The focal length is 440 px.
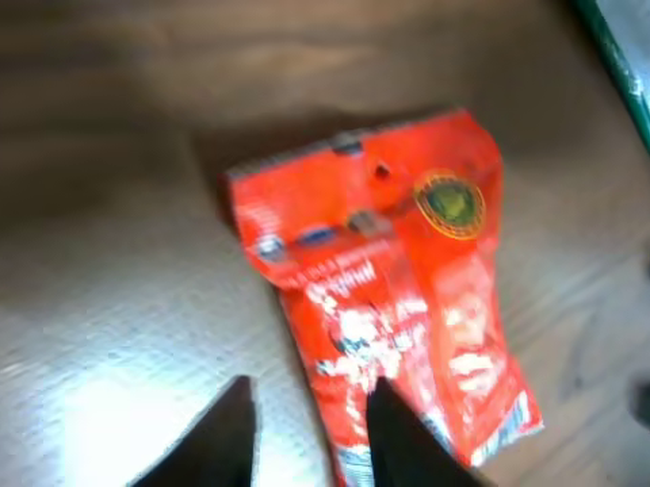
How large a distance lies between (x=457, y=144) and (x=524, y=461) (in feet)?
0.633

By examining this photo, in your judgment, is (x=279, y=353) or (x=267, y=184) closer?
(x=267, y=184)

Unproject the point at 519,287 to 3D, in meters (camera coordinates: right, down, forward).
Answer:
(0.102, 0.023, 0.236)

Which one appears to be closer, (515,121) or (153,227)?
(153,227)

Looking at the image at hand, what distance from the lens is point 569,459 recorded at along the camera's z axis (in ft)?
0.905

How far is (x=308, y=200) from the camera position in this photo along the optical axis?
0.477 feet

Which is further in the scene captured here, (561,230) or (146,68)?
(561,230)

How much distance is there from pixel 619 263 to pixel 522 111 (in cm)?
12.9

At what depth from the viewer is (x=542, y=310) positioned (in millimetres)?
247

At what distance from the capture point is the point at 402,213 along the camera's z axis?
0.155 m

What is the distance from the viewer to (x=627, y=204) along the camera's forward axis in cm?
27.9

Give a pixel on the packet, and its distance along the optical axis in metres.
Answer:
[412,298], 0.150 metres

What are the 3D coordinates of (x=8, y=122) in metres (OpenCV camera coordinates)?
(-0.090, -0.035, 0.121)

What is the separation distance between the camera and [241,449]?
0.290ft

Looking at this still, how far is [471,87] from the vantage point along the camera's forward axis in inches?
8.08

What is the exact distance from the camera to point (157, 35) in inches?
5.42

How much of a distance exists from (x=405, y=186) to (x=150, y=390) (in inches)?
4.48

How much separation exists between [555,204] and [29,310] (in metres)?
0.247
